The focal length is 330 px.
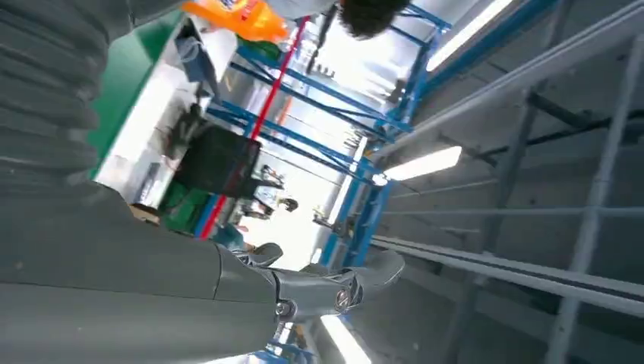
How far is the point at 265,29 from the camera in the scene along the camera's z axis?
0.673m

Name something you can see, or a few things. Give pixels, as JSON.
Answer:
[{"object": "little screw", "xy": [284, 309]}, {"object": "ribbed grey cover", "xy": [45, 99]}]
